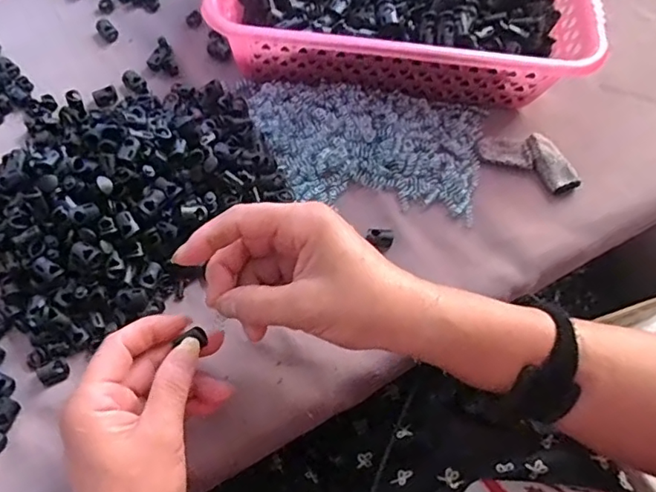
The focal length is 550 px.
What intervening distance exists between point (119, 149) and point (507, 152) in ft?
1.019

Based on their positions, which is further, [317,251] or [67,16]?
[67,16]

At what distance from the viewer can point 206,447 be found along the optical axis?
339 millimetres

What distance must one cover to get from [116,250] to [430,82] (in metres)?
0.286

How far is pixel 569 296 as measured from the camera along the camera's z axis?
1.007m

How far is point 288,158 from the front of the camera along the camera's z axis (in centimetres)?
44.2

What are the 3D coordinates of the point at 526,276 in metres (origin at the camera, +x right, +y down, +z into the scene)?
(0.147, 0.024, 0.436)

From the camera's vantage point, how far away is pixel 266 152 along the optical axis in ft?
1.423

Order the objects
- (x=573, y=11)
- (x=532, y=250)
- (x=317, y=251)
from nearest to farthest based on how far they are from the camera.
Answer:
(x=317, y=251), (x=532, y=250), (x=573, y=11)

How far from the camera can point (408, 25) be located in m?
0.443

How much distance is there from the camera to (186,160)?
1.292 feet

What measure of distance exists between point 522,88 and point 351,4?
6.14 inches

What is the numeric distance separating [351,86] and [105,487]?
34.8 centimetres

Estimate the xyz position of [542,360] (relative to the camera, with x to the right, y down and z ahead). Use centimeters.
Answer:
(11.3, 6.2, 30.7)

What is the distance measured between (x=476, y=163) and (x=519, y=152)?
0.132 feet

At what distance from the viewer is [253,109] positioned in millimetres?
460

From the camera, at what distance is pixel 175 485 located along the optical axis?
27.4cm

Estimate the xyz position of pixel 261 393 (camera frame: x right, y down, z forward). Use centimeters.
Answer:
(-4.5, 9.8, 35.8)

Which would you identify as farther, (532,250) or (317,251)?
(532,250)

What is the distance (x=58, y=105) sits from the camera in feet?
1.466

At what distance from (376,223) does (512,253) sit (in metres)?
0.105

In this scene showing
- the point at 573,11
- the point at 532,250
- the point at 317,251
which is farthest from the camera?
the point at 573,11
